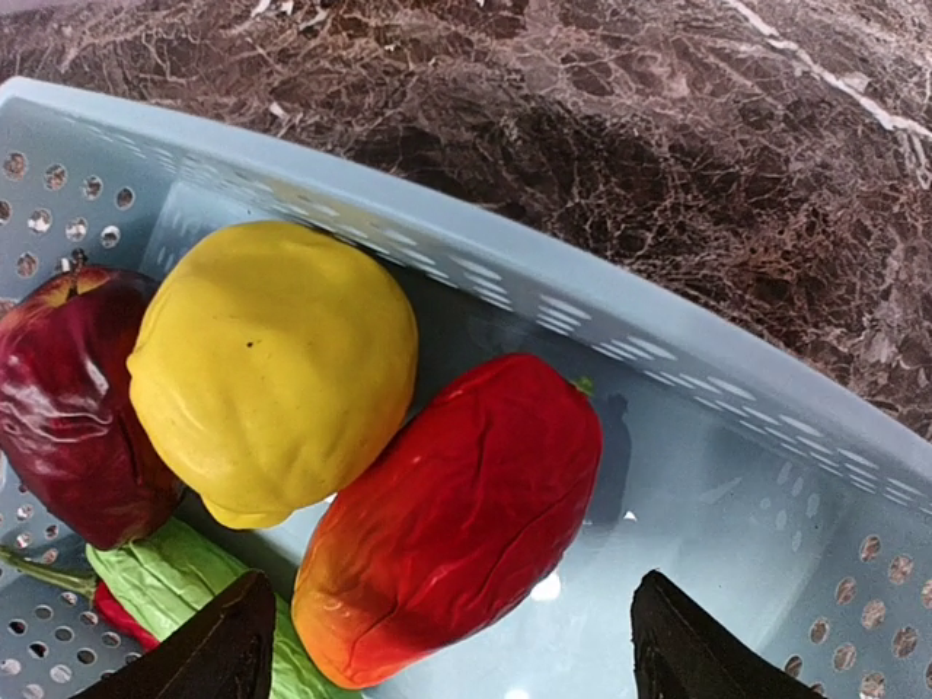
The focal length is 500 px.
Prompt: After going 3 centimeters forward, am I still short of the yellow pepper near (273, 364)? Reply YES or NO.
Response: NO

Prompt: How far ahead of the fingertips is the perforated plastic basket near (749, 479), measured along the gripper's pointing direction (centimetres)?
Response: About 4.0 centimeters, forward only.

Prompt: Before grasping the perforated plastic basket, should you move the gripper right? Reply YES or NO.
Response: YES

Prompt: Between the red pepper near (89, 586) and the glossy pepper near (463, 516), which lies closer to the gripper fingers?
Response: Closest is the glossy pepper.

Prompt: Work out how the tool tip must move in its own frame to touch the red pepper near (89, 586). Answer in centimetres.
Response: Move 15.5 centimeters left, 7.1 centimeters down and 3.6 centimeters forward.

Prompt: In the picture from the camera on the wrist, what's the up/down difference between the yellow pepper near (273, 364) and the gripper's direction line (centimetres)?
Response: About 4.7 centimeters up.

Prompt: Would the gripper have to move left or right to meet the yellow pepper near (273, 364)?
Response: Going by the photo, left.

